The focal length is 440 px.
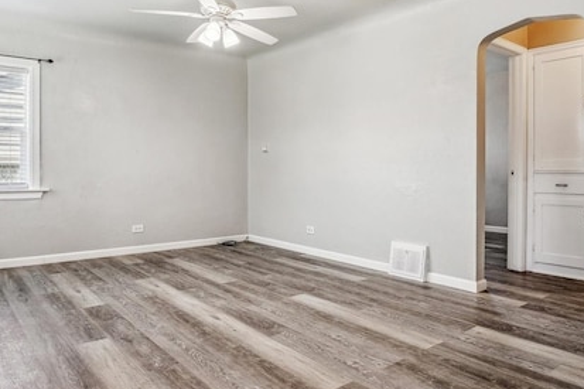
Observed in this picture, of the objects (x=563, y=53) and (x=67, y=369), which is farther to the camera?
(x=563, y=53)

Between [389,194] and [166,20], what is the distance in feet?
10.1

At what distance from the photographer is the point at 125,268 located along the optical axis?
4.86m

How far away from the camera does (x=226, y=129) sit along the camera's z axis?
641cm

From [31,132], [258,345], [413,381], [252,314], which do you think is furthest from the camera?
[31,132]

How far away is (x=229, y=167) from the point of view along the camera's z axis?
6467mm

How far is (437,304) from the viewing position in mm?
3509

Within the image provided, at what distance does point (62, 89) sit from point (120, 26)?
1.00 m

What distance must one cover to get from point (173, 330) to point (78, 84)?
3.56 meters

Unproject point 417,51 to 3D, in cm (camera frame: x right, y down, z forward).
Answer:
(125, -142, 424)

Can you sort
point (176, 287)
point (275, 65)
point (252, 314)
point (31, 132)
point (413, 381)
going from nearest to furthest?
point (413, 381) < point (252, 314) < point (176, 287) < point (31, 132) < point (275, 65)

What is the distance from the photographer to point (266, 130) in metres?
6.26

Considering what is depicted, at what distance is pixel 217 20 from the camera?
368 cm

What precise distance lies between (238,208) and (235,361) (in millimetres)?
4175

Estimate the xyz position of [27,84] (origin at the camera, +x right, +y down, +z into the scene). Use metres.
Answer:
(-2.94, -1.23, 4.92)

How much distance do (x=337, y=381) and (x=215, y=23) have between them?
2.94m

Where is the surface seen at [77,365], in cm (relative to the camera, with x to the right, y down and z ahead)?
(-118, 94, 247)

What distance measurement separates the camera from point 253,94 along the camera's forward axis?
647 cm

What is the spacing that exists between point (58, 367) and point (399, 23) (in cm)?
408

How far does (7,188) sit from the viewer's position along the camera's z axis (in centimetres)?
485

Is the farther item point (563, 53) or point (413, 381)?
point (563, 53)

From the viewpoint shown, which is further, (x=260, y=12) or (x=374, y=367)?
(x=260, y=12)

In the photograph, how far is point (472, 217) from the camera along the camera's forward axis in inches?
152
